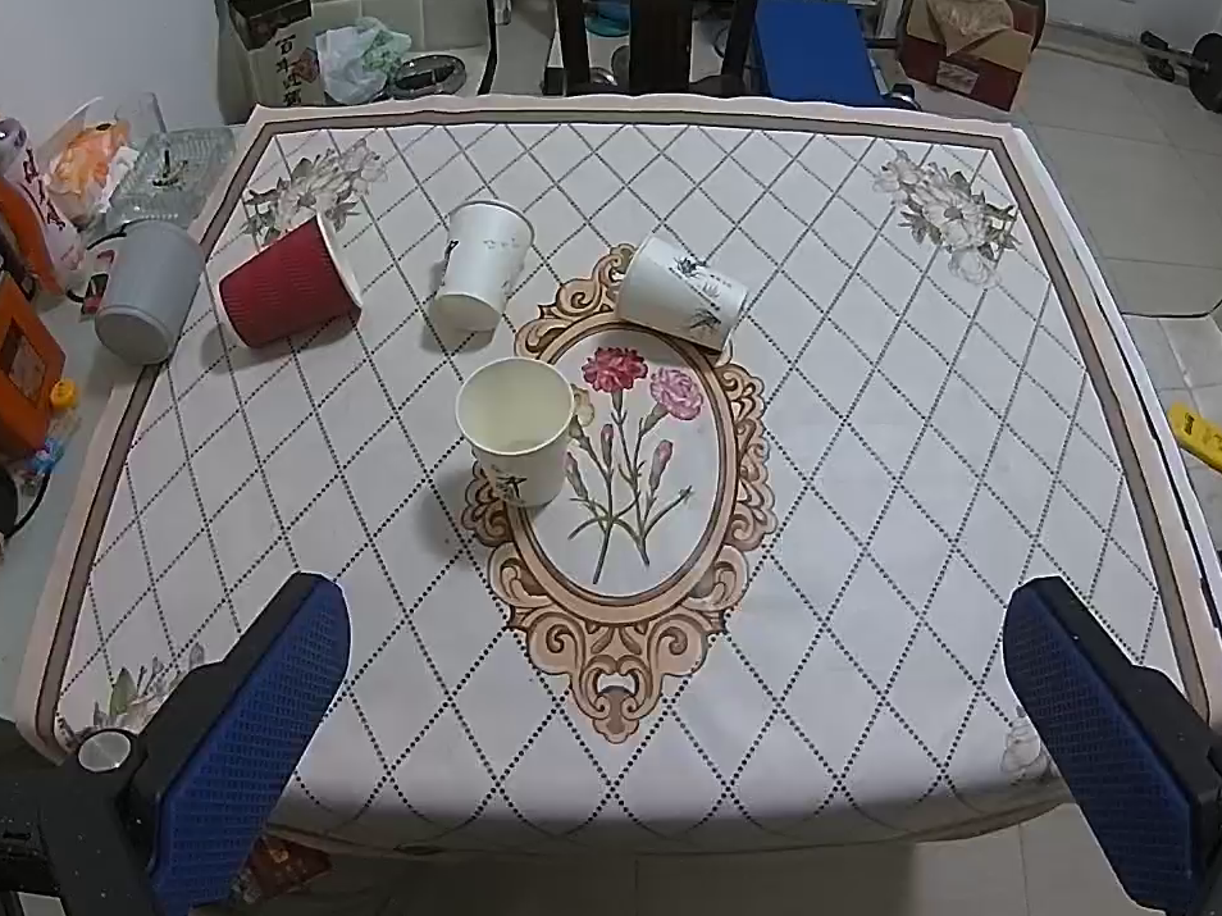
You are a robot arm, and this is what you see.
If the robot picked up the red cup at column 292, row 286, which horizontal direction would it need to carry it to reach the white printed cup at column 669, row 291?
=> Right.
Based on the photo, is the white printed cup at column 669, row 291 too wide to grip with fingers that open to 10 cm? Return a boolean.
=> False
